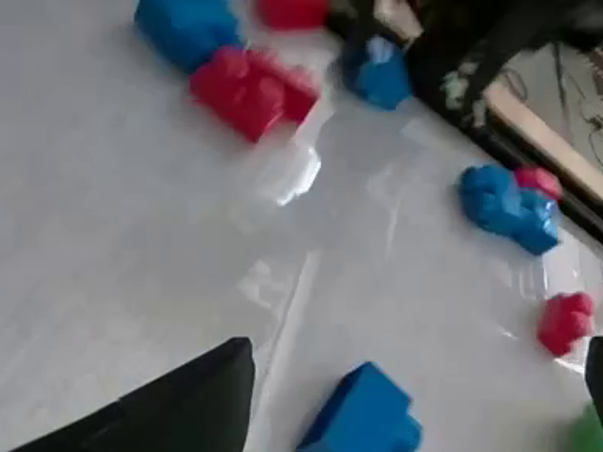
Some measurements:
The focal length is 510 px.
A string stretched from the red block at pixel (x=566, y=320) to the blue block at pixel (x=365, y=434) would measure 26.9 cm.
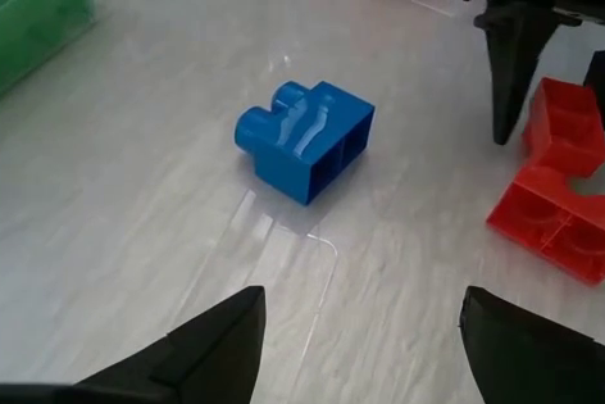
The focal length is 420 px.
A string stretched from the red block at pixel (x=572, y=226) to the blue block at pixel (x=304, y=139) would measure 14.2 cm.
